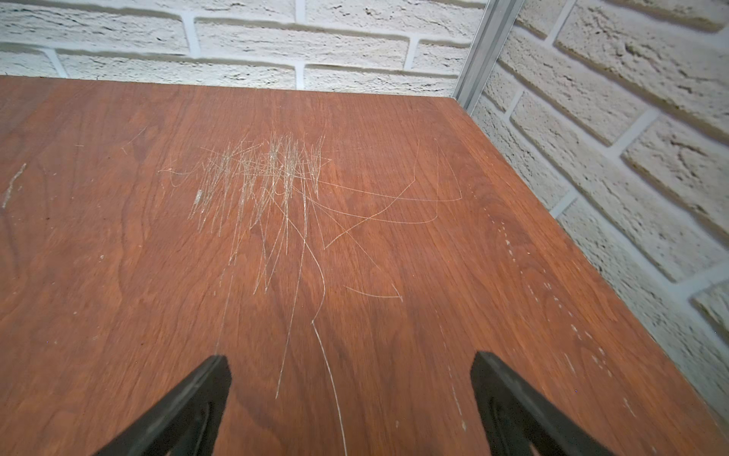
[request] When you look at this picture and think about how far things are from the camera, which would you say is nearer, the point at [522, 253] or the point at [261, 251]?
[1] the point at [522, 253] [2] the point at [261, 251]
[reply] 2
[request] When you look at this picture and think about how far things are from the camera, which would you say is nearer, the point at [416, 352] or the point at [141, 68]?
[1] the point at [416, 352] [2] the point at [141, 68]
[reply] 1
[request] When you look at this picture and think about how far things are from the camera, which would you say is nearer, the point at [163, 24] or the point at [330, 291]?
[1] the point at [163, 24] [2] the point at [330, 291]
[reply] 2
[request] Measure how far the point at [330, 291] and the point at [163, 24] are from each other.
[1] 64.5 cm [2] 37.7 cm
[reply] 2
[request] I want to know how far the point at [122, 386] is from the camera.
[1] 7.9 cm [2] 13.6 cm [3] 2.7 cm [4] 4.6 cm
[reply] 2
[request] Could you work out the distance between the point at [261, 251] and the point at [416, 352]?
[1] 12.9 cm [2] 6.7 cm
[reply] 1
